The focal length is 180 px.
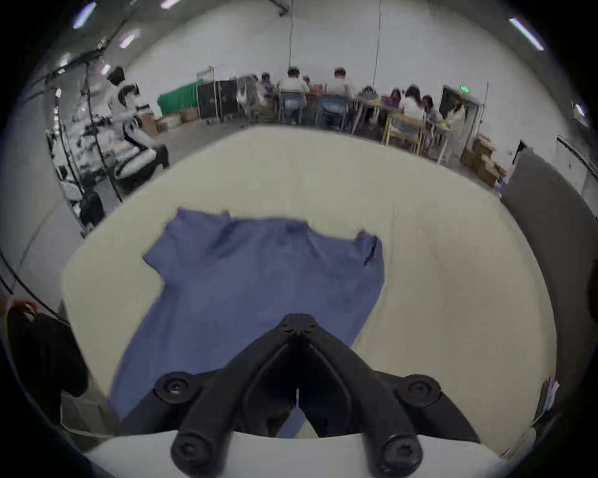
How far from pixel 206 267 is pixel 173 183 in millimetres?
436

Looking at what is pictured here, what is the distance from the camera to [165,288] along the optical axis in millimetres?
240

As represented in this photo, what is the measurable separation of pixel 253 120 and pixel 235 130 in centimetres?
46.6

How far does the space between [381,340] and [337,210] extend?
29.2 centimetres

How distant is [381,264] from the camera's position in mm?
305

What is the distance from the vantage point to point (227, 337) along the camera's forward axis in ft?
0.666

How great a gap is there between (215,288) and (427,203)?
2.056 feet

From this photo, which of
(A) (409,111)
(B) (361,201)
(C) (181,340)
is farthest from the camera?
(A) (409,111)

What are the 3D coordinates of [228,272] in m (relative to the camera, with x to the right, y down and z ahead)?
(-0.118, 0.054, 0.277)

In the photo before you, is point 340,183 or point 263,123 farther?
point 263,123

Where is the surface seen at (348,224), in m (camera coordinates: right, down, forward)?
(0.108, -0.033, 0.374)

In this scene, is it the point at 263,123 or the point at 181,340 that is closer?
the point at 181,340

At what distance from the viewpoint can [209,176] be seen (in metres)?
0.520

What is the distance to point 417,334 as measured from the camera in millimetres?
211

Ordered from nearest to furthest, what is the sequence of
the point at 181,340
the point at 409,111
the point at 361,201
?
the point at 181,340 → the point at 361,201 → the point at 409,111

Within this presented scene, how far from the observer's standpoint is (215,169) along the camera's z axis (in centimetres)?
56.3

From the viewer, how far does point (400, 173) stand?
0.616 metres

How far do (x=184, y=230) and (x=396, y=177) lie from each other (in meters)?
0.702

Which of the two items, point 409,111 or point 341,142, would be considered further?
point 409,111

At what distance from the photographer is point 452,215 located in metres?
0.442

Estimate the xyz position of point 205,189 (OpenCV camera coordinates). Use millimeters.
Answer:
(-276, -148, 461)

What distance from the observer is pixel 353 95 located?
6.986 ft

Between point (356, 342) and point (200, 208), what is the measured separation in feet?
1.437
